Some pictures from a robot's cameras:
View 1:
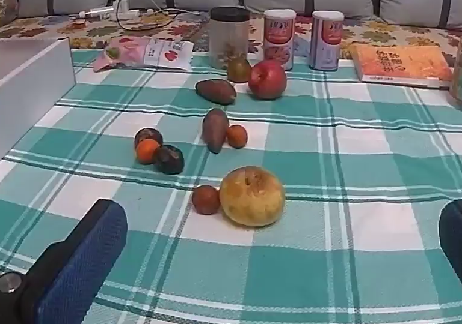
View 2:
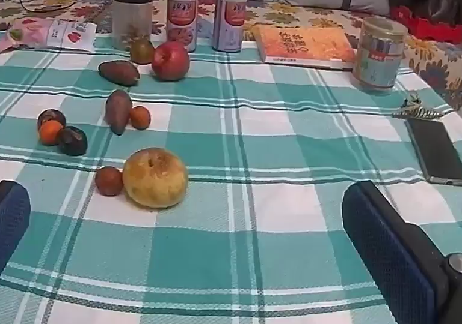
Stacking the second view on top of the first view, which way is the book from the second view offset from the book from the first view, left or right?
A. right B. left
B
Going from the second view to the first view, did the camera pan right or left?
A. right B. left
B
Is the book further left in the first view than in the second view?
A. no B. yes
A
